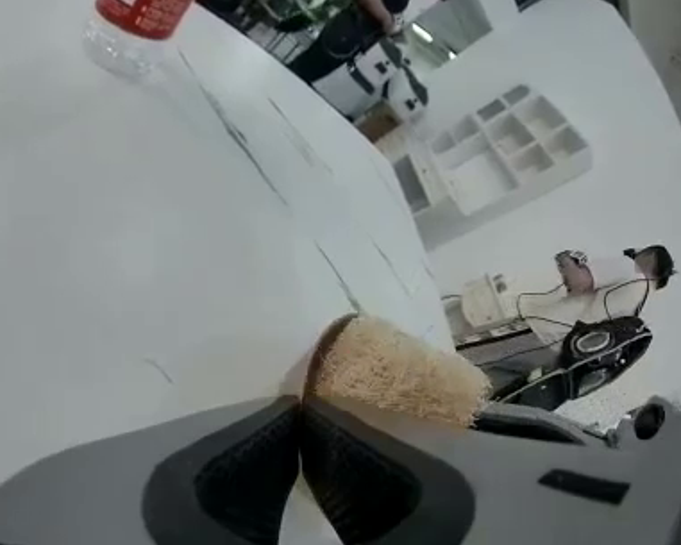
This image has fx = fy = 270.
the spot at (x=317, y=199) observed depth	27.4 cm
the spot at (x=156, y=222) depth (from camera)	12.3 cm
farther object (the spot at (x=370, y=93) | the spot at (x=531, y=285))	the spot at (x=370, y=93)
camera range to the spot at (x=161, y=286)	11.4 cm
